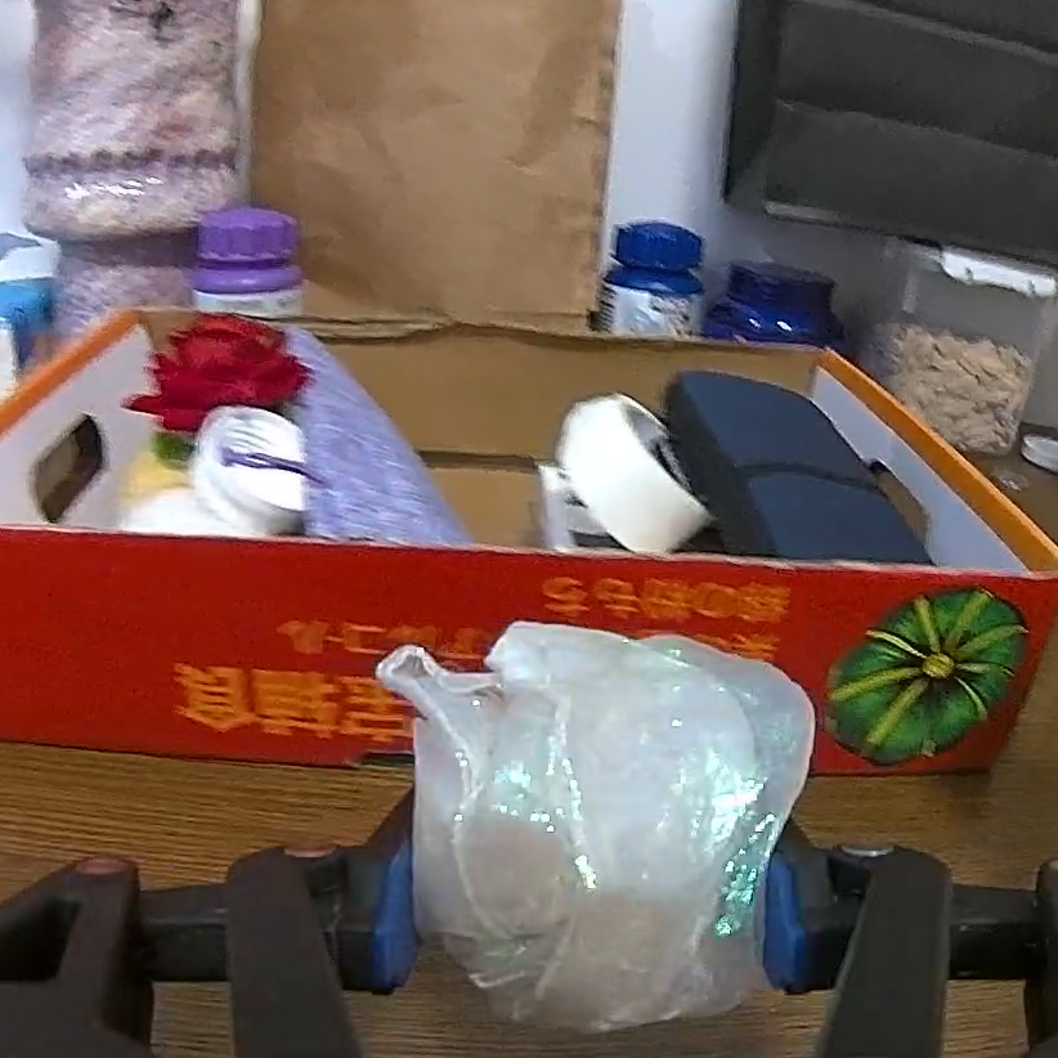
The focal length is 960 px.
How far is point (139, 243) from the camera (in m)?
0.464
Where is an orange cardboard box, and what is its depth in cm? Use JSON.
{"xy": [52, 626], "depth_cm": 21.4}
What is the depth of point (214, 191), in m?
0.473
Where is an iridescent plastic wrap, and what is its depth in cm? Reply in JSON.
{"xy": [609, 789], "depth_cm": 11.4}
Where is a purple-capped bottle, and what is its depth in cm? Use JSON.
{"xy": [245, 272], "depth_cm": 46.5}
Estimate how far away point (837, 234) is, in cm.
57.2
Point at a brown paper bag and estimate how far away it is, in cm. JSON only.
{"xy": [430, 103], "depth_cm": 47.4}
